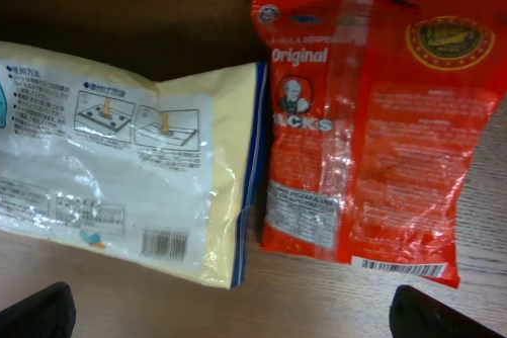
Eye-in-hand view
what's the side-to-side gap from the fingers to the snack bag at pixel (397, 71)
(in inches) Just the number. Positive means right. 2.5
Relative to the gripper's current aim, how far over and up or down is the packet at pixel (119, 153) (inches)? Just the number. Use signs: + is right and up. -2.3, 0.6
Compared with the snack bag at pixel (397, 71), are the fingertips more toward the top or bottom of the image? bottom
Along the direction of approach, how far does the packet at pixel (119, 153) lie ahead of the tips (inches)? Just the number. 3.4
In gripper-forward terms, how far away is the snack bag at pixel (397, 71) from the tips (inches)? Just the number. 2.4
